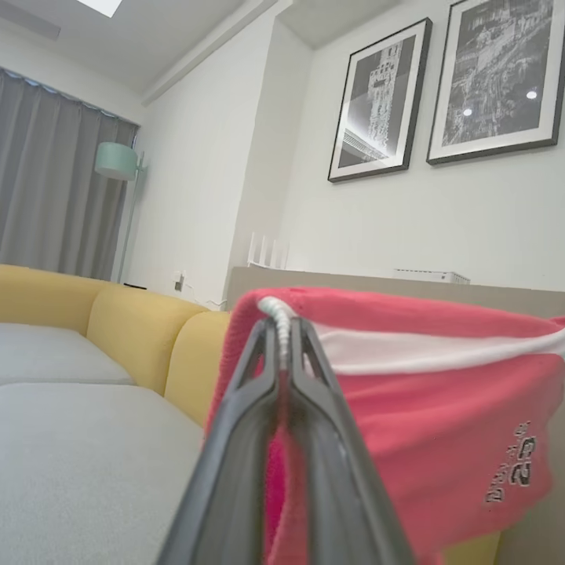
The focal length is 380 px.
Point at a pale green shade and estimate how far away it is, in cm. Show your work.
Pixel: (114, 158)
Edges: (97, 158), (137, 164)
Size in pixels = √((137 − 97)² + (164 − 158)²) = 40 px
Physical size ≈ 27.8 cm
Depth = focal length × physical size ÷ size in pixels = 380 × 27.8 ÷ 40 = 264.1 cm
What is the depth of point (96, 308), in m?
2.35
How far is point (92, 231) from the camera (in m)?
3.25
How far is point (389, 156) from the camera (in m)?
1.53
